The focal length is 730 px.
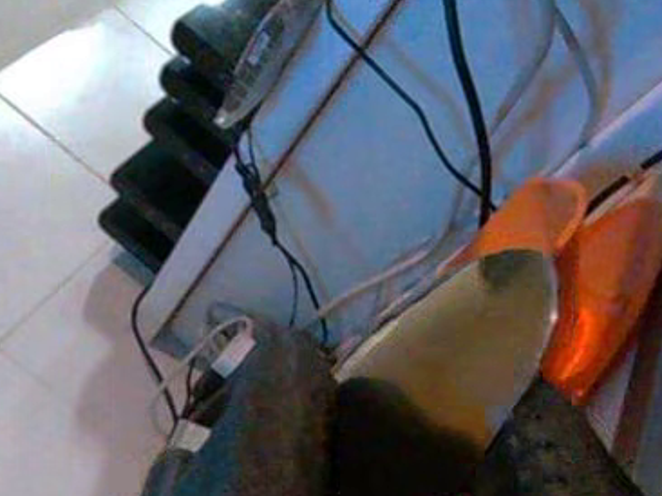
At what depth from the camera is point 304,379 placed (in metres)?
0.08

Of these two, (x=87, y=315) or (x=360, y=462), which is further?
(x=87, y=315)

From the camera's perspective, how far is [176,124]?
753 millimetres

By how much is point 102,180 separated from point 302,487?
3.226 feet

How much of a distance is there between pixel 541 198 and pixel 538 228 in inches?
0.70

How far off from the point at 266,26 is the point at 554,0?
0.18 m

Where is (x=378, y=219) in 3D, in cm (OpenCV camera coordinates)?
(3.9, -2.2, 60.7)

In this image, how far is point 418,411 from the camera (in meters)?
0.08

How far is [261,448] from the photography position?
0.07 meters

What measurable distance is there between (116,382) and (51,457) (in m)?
0.12

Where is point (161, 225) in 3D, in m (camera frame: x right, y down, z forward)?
(-0.188, -0.024, 0.809)

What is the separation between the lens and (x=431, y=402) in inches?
3.22

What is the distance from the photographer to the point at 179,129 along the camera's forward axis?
754 millimetres

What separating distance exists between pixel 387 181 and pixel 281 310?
245 millimetres

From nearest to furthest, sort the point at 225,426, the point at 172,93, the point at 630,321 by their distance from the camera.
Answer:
the point at 225,426, the point at 630,321, the point at 172,93

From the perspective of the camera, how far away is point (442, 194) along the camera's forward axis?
552mm

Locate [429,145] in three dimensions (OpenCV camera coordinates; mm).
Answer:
(71, -73, 532)

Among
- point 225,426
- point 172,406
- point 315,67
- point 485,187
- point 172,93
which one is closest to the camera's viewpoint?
point 225,426

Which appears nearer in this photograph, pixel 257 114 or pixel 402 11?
pixel 402 11

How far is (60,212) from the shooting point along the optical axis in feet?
3.09

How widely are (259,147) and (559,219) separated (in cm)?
28.7

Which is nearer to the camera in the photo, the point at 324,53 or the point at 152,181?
the point at 324,53

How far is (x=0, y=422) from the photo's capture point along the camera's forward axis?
2.564 ft
